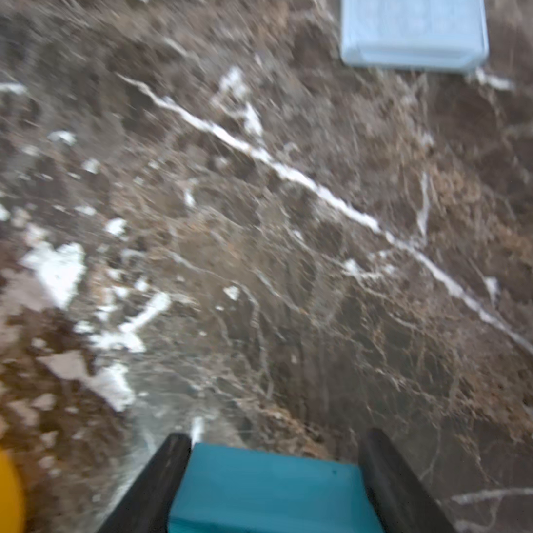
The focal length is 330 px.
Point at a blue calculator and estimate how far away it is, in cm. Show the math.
Position in the image: (412, 22)
Edge pixels: (340, 22), (485, 22)
Apparent span = 485 - 340 = 145 px
Physical span ≈ 8.1 cm
Distance from the camera = focal length * physical span / apparent span = 330 * 8.1 / 145 = 18.4 cm
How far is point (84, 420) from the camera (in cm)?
15.5
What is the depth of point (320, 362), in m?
0.160
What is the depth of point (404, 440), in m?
0.153
